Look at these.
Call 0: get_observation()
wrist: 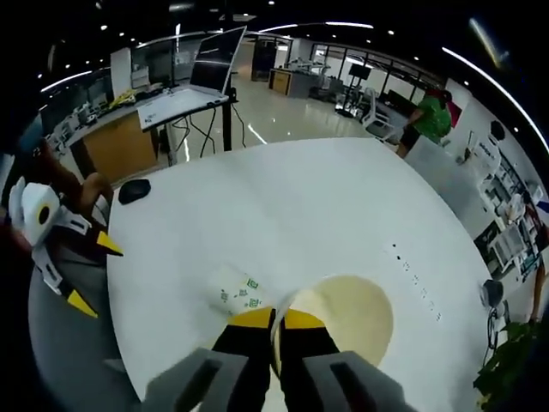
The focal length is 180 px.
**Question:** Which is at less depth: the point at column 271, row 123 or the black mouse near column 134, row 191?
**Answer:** the black mouse near column 134, row 191

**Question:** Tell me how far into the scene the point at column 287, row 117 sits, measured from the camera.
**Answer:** approximately 260.6 centimeters

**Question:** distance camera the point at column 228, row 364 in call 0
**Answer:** approximately 4.9 centimeters

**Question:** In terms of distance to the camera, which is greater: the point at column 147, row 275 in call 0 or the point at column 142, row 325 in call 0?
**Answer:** the point at column 147, row 275 in call 0

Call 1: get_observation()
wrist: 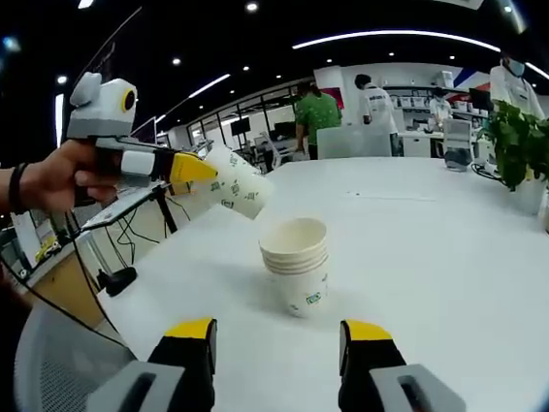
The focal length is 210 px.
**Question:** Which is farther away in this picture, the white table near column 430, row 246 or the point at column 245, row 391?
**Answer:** the white table near column 430, row 246

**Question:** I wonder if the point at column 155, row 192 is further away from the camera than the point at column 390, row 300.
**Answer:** yes

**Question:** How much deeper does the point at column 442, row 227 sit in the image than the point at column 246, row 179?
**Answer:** approximately 8.4 centimeters

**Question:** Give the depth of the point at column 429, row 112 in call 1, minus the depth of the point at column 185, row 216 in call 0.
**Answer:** 257.7 centimeters

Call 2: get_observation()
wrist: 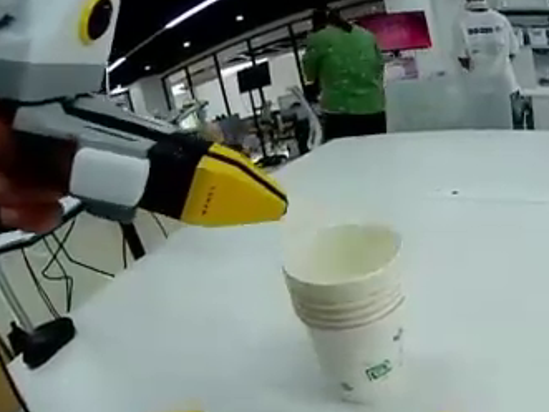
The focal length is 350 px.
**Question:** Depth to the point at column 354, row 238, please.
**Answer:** approximately 23.3 centimeters

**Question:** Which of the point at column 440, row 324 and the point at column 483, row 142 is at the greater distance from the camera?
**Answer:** the point at column 483, row 142

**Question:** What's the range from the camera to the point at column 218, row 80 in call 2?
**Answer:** approximately 487.1 centimeters

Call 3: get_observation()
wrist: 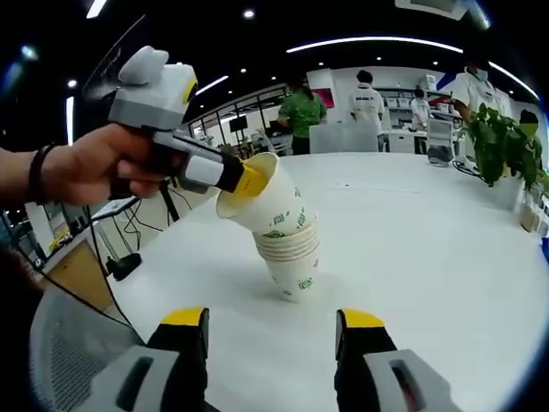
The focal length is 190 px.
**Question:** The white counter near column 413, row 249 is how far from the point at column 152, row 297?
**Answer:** approximately 47.7 centimeters

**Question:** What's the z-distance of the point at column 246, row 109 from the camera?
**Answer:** approximately 440.1 centimeters

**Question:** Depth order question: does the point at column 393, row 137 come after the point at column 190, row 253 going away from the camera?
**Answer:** yes

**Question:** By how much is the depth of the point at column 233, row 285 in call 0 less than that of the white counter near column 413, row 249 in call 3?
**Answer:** 3.7 centimeters

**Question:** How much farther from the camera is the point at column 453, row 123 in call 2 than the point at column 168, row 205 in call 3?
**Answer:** 26.9 centimeters

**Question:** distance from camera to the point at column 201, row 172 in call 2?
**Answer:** approximately 14.7 centimeters

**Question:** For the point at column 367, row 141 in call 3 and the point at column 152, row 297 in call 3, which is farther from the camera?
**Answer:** the point at column 367, row 141 in call 3

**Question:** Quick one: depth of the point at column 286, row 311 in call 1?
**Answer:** approximately 24.1 centimeters

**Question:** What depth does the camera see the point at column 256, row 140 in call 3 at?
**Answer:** approximately 410.2 centimeters

